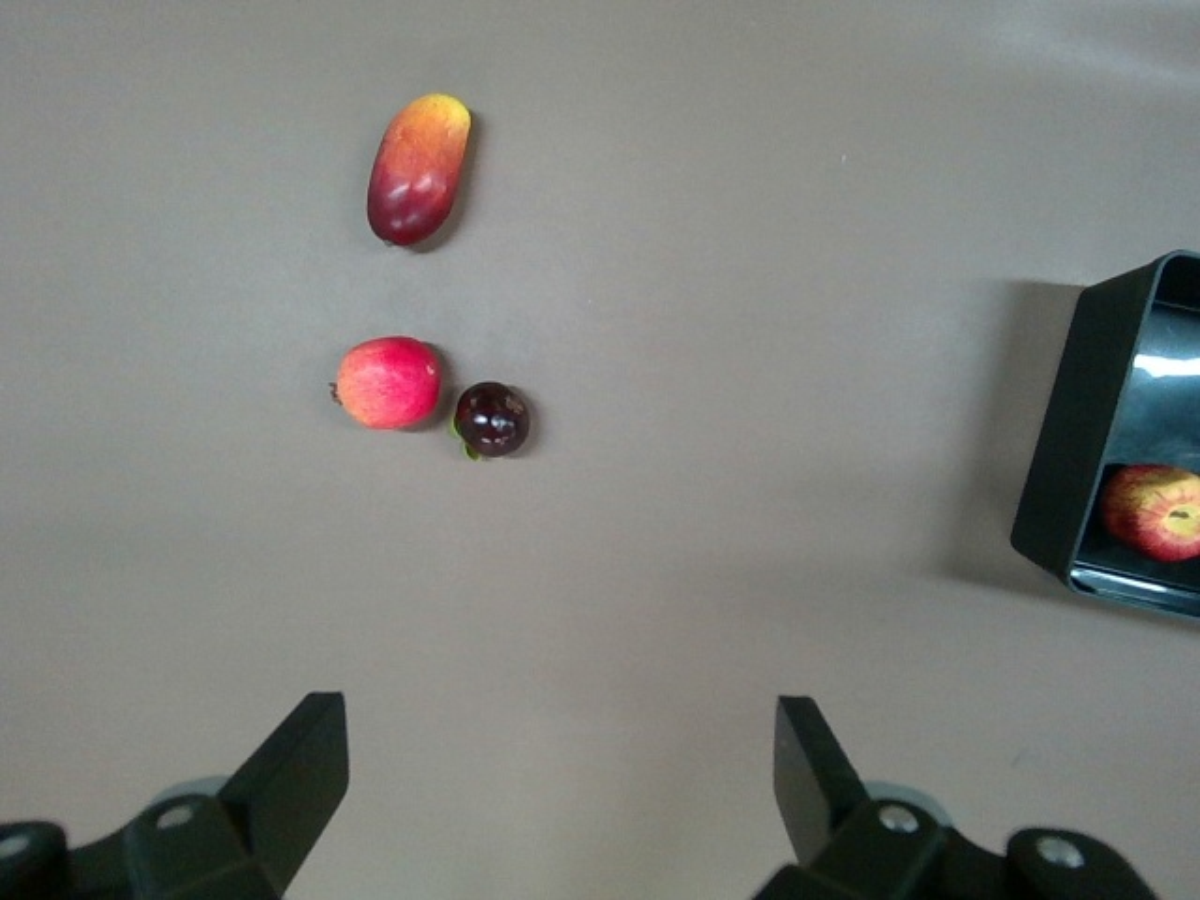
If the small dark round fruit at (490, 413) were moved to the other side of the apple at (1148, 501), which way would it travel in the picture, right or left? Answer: Right.
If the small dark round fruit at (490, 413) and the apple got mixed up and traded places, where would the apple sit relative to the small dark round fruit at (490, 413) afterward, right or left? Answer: Left.
